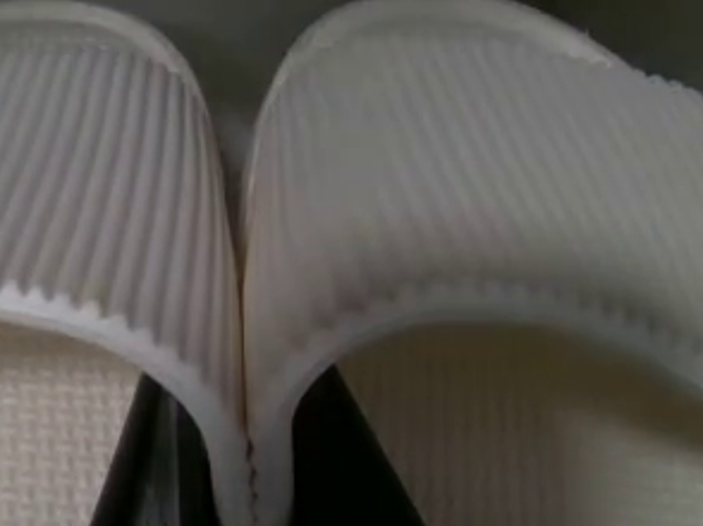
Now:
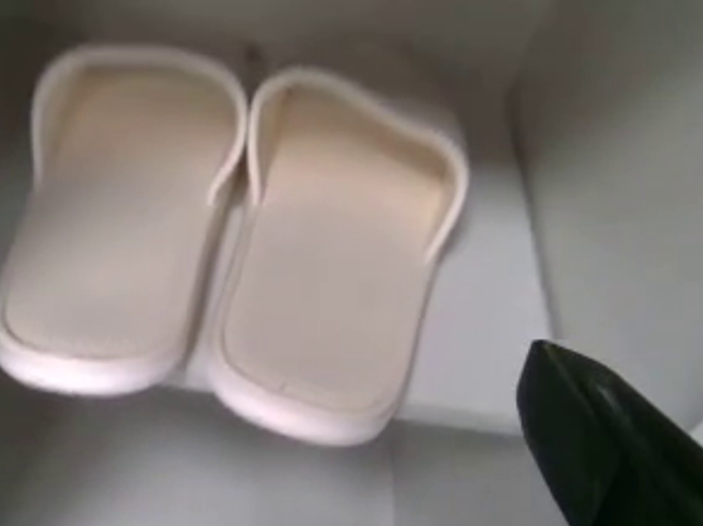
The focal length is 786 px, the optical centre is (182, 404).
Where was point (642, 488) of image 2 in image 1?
on the gripper
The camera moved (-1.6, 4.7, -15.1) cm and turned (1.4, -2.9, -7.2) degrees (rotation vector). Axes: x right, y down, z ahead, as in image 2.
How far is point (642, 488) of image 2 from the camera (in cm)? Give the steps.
In image 1: it moves with the camera, so can't triangulate
Depth ≈ 9.4 cm
